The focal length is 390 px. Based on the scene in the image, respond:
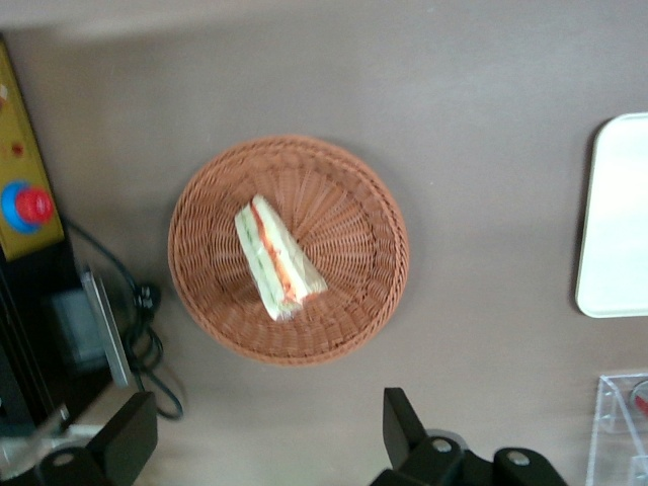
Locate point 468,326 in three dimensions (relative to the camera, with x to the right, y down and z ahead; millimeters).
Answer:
(199, 110, 551)

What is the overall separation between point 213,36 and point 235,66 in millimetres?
41

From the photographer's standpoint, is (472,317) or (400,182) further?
(472,317)

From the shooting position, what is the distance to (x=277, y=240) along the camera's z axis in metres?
0.442

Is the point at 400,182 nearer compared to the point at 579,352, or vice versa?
the point at 400,182

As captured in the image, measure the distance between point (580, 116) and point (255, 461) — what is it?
67.1 cm

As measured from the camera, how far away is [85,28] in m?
0.464

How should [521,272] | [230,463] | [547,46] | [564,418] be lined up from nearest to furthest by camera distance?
[547,46], [521,272], [564,418], [230,463]

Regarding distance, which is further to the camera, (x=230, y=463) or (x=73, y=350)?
(x=230, y=463)

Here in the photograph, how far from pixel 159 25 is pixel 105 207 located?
9.32 inches

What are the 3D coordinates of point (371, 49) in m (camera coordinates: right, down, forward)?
(0.052, -0.235, 0.461)

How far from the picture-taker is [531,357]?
22.08 inches

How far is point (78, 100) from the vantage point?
486 mm

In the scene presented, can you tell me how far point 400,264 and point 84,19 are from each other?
1.559 feet

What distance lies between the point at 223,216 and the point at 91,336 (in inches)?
8.62

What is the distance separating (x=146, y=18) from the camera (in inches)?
18.10

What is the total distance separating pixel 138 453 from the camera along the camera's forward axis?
0.128 metres

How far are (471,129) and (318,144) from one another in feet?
0.632

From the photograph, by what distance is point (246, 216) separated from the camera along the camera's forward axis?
18.60 inches

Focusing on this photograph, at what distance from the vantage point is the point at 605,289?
1.731 feet

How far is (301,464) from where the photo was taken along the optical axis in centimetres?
62.2

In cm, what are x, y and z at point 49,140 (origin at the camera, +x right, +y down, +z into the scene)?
(-35.5, -13.8, 49.9)

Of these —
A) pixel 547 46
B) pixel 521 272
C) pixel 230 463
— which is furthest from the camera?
pixel 230 463
